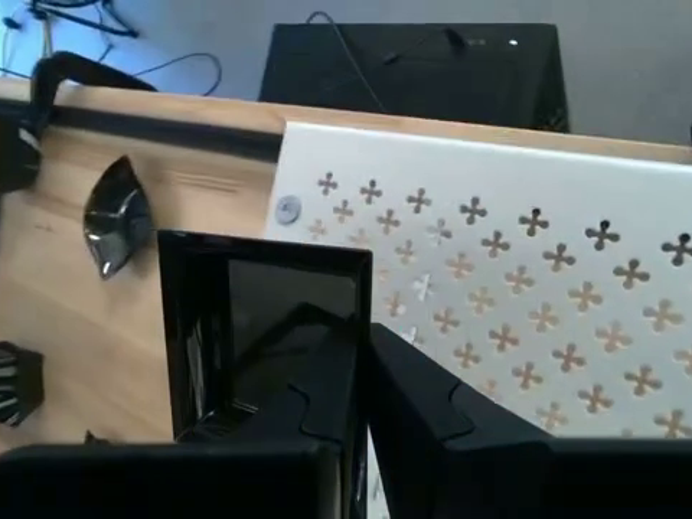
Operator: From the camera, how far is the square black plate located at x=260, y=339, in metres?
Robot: 0.119
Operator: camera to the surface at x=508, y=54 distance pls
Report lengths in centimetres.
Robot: 65.4
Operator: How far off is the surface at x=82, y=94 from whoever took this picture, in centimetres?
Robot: 45.9
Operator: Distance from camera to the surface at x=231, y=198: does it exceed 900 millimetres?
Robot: no
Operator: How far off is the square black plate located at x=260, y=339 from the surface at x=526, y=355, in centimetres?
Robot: 7.0
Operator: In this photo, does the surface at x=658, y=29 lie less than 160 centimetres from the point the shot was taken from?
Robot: yes
